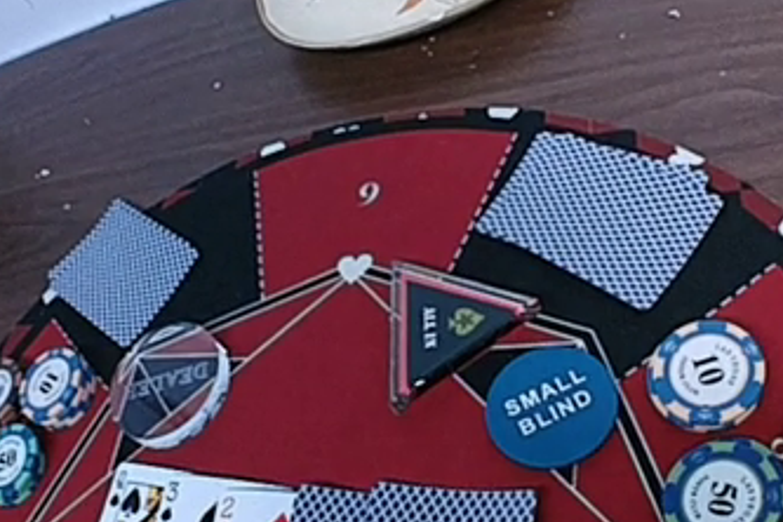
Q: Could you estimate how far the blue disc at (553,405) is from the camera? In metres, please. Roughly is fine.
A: 0.28 m.
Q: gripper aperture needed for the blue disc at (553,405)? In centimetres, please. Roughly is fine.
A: 5 cm.
